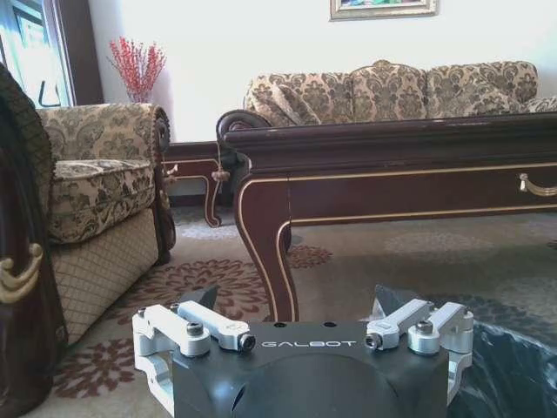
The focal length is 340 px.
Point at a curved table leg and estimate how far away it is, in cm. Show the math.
Location: (262, 198)
Edge pixels: (259, 179), (271, 315)
Span in pixels = √((271 − 259)² + (315 − 179)²) = 137 px
Actual span ≈ 31.5 cm
Distance = focal length × actual span ÷ span in pixels = 340 × 31.5 ÷ 137 = 78.2 cm
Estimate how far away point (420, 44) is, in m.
2.57
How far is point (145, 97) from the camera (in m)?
2.49
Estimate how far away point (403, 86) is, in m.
2.37
